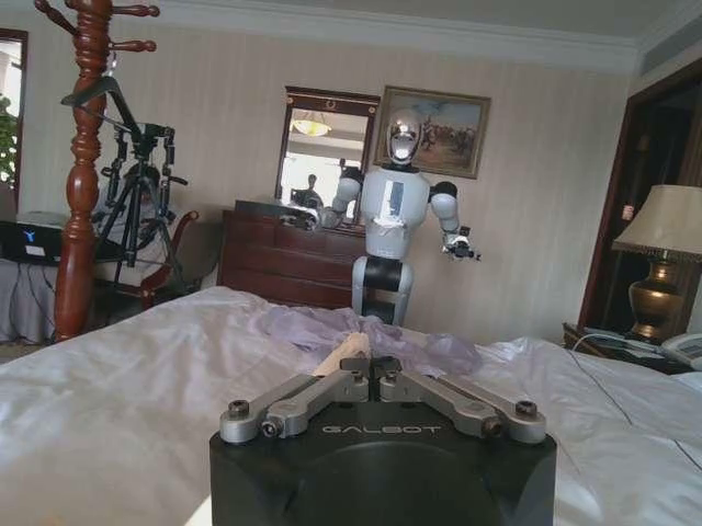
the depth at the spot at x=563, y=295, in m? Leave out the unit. 3.28
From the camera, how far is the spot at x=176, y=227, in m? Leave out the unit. 2.82
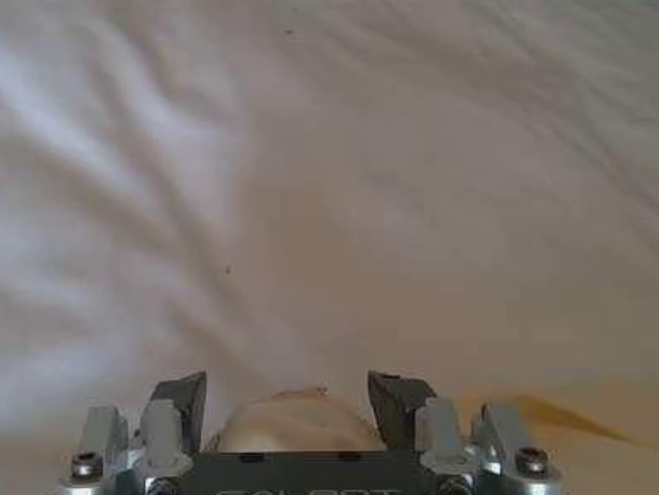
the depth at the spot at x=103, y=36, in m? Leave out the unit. 0.31
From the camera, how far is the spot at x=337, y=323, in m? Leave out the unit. 0.27
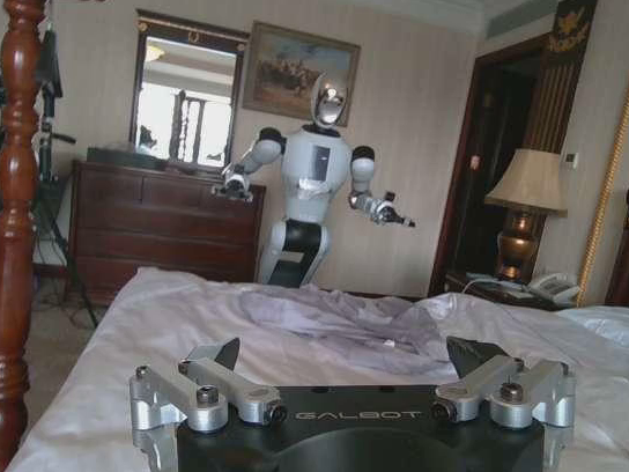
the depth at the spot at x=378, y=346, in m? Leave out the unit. 1.11
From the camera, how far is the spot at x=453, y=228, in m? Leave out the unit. 3.74
